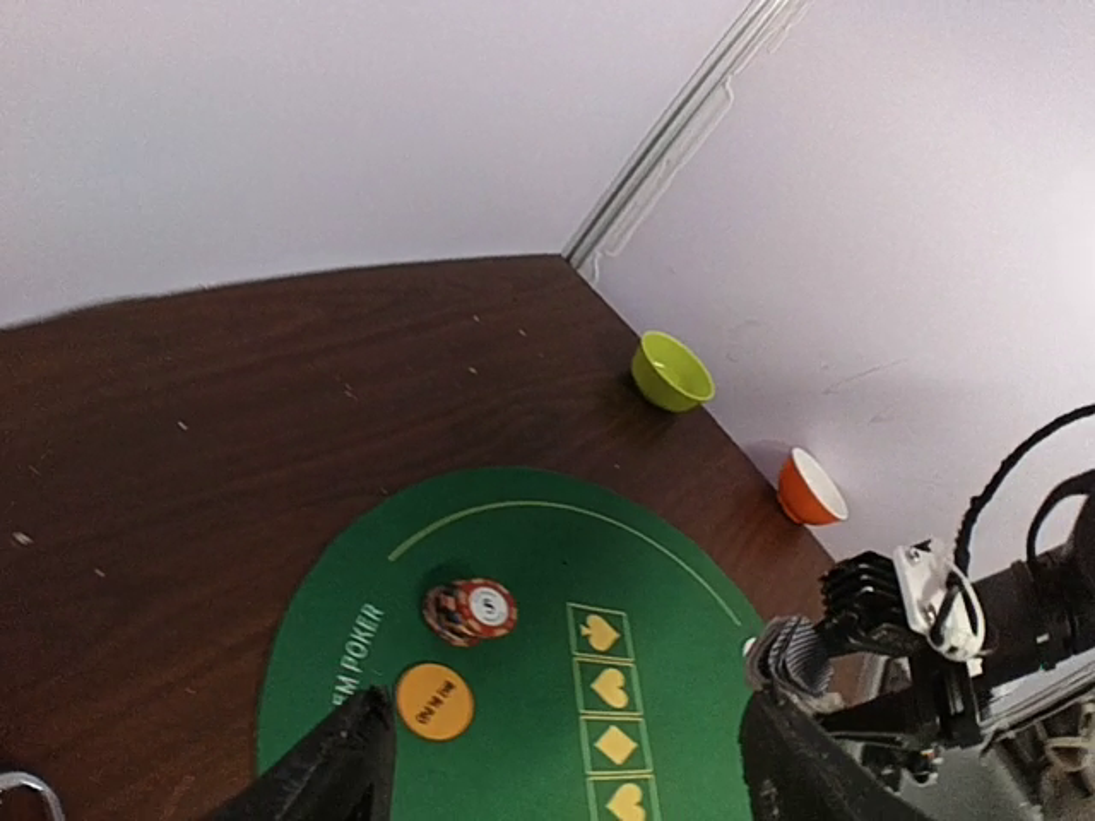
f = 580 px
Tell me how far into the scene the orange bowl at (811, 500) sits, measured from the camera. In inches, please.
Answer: Approx. 26.3 in.
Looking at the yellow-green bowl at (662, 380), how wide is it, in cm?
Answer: Approx. 9.8 cm.
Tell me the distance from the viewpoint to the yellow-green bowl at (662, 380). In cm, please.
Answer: Approx. 65.2 cm.
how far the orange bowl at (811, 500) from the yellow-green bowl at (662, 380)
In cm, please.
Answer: Approx. 24.3 cm.
